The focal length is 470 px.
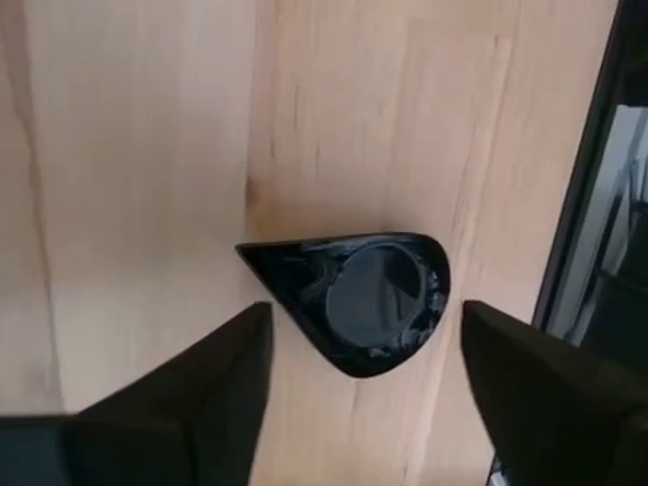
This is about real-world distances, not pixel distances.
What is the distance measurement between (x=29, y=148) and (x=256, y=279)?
0.207ft

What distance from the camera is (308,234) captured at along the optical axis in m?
0.14

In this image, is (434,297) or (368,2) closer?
(368,2)

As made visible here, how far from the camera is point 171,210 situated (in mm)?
114

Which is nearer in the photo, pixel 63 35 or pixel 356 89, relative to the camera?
pixel 63 35

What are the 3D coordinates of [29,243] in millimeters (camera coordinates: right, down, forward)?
(-62, 0, 100)

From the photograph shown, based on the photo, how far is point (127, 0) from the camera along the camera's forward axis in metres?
0.10

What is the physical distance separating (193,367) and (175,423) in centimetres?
1.6

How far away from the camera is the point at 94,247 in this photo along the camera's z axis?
0.352 ft

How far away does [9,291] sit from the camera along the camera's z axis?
10.1 centimetres

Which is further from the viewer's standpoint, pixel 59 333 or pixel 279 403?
pixel 279 403

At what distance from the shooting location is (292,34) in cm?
11.6

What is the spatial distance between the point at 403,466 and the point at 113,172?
17.4cm

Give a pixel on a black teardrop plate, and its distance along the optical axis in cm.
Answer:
[358, 301], 13.3 cm

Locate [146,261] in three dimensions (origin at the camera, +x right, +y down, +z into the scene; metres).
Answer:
(-0.043, 0.005, 0.115)

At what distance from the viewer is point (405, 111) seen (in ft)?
0.47

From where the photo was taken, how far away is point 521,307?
0.705ft

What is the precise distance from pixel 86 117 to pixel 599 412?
0.343 feet
